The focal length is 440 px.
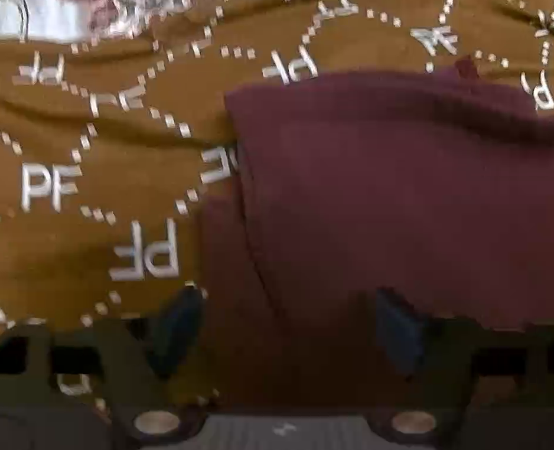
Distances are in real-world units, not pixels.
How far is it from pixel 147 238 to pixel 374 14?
0.652 feet

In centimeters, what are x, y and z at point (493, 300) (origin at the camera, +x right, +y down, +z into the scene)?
(10.2, 3.8, 18.8)

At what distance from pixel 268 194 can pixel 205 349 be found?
0.244 ft

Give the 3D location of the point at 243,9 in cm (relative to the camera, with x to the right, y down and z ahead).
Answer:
(-2.3, -14.3, 26.7)

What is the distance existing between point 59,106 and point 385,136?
0.18 m

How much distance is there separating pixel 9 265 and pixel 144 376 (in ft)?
0.48

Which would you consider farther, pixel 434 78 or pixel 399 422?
pixel 434 78

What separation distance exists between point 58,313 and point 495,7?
12.99 inches

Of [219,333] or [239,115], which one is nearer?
[219,333]

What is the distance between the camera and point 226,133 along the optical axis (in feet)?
0.73

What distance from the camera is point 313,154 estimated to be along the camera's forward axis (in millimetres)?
207

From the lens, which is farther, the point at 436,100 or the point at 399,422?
the point at 436,100

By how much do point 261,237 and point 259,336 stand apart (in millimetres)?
43

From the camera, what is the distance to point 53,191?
20.4cm

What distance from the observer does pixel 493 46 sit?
24.8 centimetres

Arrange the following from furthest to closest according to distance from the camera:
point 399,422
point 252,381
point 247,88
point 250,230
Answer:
point 247,88, point 250,230, point 252,381, point 399,422

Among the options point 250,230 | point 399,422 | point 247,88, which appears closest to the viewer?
point 399,422

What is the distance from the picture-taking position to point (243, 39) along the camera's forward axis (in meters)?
0.26

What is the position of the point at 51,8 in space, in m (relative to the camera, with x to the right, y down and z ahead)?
(-0.172, -0.159, 0.269)

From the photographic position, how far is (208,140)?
22.2cm

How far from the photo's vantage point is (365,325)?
0.17 meters

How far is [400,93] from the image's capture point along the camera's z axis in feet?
0.67

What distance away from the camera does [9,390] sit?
6.3 cm
